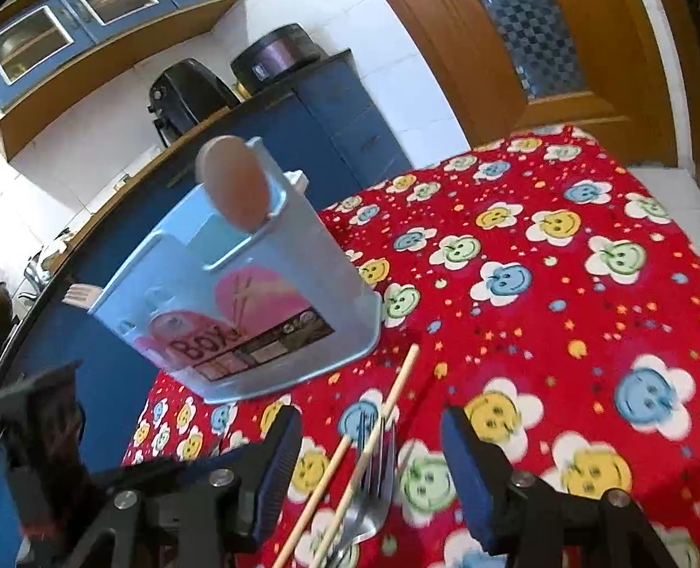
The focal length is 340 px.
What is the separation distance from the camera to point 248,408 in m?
0.246

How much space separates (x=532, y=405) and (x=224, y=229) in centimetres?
21.4

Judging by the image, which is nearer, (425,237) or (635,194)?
(635,194)

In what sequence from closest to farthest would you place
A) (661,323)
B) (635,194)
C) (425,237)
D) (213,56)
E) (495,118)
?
1. (661,323)
2. (635,194)
3. (425,237)
4. (495,118)
5. (213,56)

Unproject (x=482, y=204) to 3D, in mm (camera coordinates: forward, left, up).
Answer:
(268, -110, 70)

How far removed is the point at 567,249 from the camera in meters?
0.179

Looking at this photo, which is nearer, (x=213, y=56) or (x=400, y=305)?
(x=400, y=305)

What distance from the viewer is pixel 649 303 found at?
0.396 feet

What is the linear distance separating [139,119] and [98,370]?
102.3 centimetres

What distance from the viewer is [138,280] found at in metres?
0.183

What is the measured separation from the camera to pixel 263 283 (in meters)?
0.184

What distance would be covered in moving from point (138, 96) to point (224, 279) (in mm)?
1400

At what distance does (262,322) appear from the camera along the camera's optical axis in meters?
0.201

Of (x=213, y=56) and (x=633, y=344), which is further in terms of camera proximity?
(x=213, y=56)

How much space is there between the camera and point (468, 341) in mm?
178

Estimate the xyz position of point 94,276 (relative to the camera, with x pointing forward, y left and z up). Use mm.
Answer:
(555, 523, 35)

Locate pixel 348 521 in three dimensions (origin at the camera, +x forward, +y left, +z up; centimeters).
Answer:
(13.6, 0.2, -11.4)

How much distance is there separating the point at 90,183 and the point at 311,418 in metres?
1.241

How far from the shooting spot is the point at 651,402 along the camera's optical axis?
0.093m

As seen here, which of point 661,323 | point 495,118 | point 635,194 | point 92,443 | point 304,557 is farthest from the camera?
point 495,118

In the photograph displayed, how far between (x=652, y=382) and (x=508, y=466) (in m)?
0.089

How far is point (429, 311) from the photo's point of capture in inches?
8.33

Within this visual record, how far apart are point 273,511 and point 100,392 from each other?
69.2 centimetres
